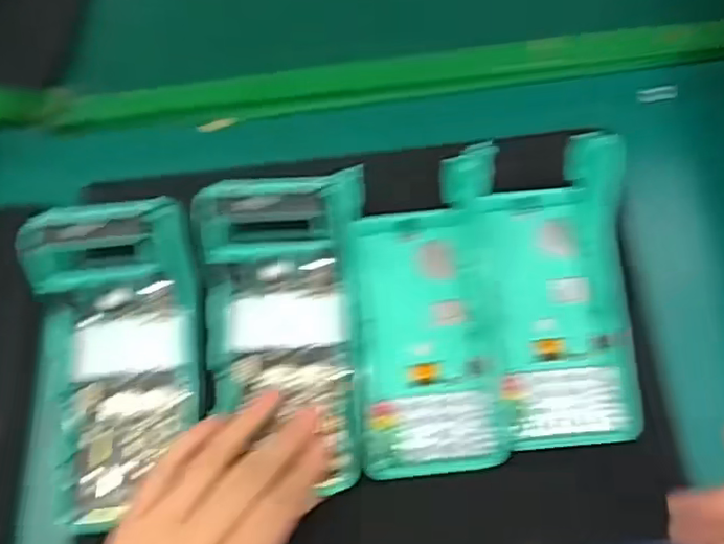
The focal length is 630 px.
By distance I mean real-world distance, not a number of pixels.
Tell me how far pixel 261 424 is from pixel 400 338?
9.4cm

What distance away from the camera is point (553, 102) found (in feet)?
1.503

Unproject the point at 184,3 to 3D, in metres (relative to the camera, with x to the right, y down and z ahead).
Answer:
(-0.143, -0.216, 0.508)

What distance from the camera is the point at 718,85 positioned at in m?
0.405

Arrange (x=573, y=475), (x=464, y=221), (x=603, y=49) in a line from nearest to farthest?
(x=464, y=221) < (x=603, y=49) < (x=573, y=475)

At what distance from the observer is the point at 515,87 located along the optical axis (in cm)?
46.2

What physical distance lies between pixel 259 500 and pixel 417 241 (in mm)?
174

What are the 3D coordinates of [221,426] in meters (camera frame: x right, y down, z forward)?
(-0.075, 0.082, 0.335)

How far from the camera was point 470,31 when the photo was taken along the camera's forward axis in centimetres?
57.2

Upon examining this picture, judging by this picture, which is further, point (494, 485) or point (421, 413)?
point (494, 485)

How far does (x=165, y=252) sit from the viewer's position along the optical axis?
0.347 meters

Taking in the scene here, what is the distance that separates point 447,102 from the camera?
1.557 ft

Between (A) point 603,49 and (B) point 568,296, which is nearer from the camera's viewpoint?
(B) point 568,296

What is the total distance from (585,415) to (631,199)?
0.185m

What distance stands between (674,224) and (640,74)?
107 millimetres

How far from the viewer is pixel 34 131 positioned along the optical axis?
419 millimetres

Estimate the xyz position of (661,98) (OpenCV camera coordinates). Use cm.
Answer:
(20.3, -11.8, 42.7)

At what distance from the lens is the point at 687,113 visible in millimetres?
421

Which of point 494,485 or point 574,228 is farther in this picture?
point 494,485

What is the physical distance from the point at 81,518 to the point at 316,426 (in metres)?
0.136

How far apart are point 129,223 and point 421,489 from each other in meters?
0.351

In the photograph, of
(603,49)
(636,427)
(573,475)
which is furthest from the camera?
(573,475)

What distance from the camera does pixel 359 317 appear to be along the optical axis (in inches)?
14.47
